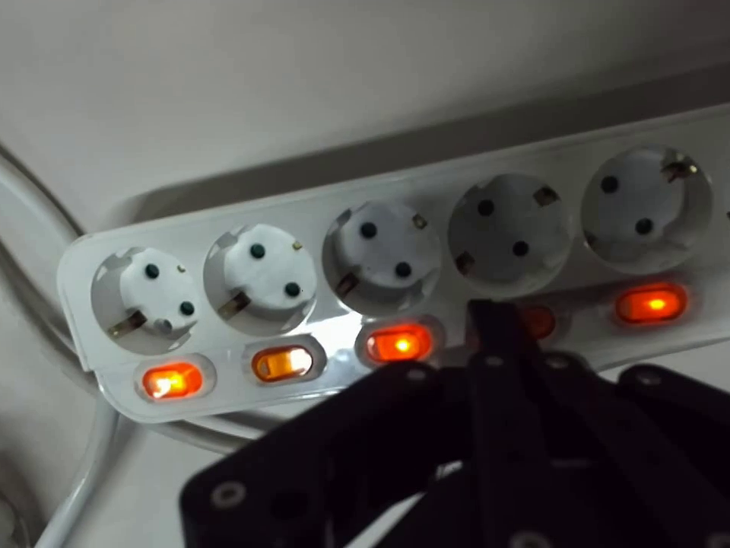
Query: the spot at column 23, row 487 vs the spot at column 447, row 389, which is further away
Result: the spot at column 23, row 487
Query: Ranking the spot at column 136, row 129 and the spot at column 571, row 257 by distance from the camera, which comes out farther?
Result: the spot at column 136, row 129
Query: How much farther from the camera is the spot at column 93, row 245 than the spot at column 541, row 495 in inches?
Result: ~4.6 inches
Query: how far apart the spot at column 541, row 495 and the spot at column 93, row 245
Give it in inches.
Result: ~6.7 inches
